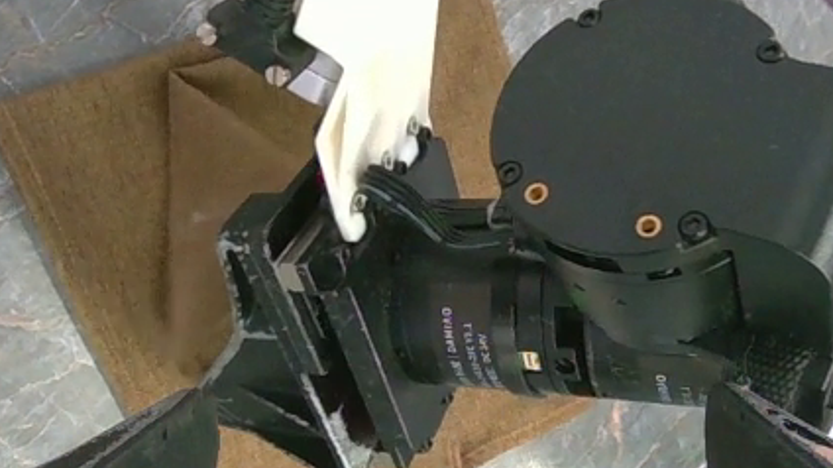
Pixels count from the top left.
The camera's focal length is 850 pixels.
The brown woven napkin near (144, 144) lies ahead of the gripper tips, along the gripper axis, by 18 cm.
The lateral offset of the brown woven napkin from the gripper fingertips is 13 cm left.
